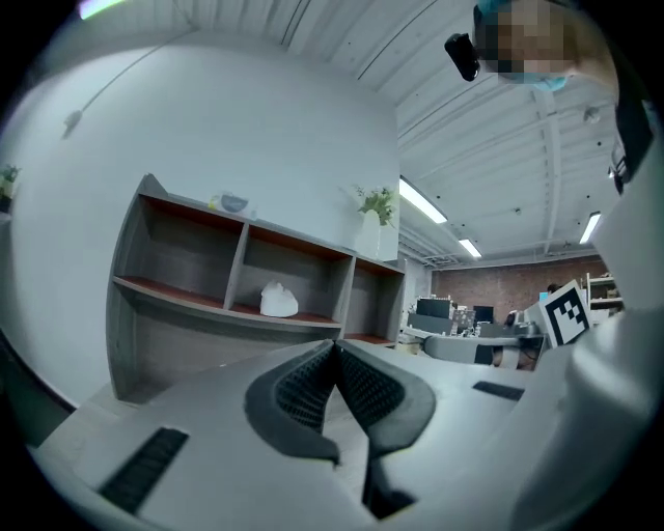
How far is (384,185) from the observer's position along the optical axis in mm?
757

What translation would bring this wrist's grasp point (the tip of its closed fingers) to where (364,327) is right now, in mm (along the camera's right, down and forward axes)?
(127, 204, 512)

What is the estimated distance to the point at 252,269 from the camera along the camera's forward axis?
44.3 centimetres

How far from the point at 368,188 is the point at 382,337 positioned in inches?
26.68

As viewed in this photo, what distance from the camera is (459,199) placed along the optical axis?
198.2 centimetres

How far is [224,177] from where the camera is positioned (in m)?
0.409

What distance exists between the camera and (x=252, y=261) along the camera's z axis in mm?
444

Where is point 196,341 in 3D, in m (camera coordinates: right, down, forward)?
(-0.386, 0.217, 0.337)

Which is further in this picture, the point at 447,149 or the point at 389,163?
the point at 447,149

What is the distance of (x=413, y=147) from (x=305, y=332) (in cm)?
205.2

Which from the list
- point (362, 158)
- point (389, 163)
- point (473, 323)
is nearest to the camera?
point (362, 158)

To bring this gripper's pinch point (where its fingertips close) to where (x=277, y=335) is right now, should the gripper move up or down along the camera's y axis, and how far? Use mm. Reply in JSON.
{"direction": "down", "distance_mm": 165}

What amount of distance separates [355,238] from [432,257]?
4650 mm

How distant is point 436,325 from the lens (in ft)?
6.985

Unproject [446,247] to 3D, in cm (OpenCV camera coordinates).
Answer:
(307.3, -49.9, 365.8)

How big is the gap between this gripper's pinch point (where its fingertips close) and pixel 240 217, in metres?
0.346

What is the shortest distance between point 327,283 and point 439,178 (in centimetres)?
226.2

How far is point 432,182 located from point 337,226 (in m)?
2.113

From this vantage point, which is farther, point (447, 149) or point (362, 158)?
point (447, 149)

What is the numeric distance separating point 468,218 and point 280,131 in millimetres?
3345

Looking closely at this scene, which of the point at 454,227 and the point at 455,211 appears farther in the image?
the point at 454,227

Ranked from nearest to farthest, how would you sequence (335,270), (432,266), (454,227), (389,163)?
(335,270)
(389,163)
(454,227)
(432,266)

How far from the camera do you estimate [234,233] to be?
0.417 metres

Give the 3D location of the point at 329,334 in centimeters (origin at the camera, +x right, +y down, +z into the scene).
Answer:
(-0.9, 22.0, 47.7)

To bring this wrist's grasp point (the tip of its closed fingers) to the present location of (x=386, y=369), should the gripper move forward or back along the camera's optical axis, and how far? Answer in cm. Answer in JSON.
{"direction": "back", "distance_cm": 5.0}

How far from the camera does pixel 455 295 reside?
4.340m

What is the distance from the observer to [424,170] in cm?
167.3
